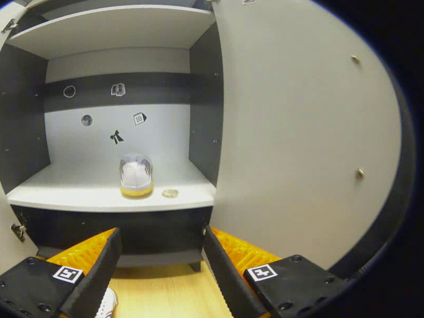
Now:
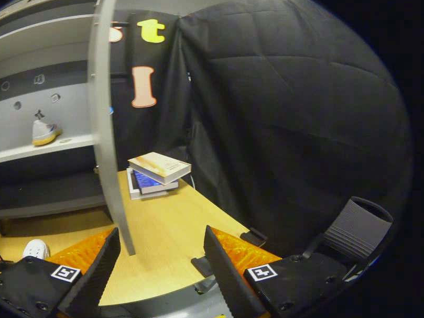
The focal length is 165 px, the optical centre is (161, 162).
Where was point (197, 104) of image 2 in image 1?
hidden
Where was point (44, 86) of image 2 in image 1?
[125, 100]
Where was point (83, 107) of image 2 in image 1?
[180, 138]
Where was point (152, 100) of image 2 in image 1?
hidden
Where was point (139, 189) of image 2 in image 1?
hidden
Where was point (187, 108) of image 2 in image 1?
hidden
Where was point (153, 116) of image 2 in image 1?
hidden
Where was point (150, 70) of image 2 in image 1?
hidden
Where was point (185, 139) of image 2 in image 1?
hidden
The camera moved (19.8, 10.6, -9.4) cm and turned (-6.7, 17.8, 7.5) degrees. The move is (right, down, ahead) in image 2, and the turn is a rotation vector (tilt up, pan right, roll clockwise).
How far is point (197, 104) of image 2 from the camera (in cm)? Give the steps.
In image 1: hidden, so can't triangulate
Depth ~ 102.7 cm
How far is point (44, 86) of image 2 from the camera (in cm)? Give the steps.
In image 1: (125, 100)
Lens distortion: too large to triangulate
Depth ~ 48.9 cm
